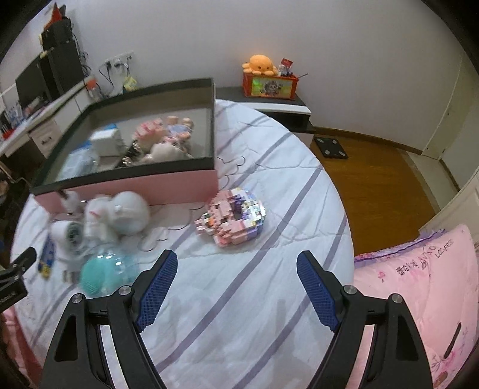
- Is the brick toy's width under 5 inches? (Y/N)
- Y
- please estimate depth for the tray
A rough figure will do. Say it as you would aloud.
- six inches
- Estimate the camera's range to the brick toy. A rough figure will do. Say it as you would aloud.
- six inches
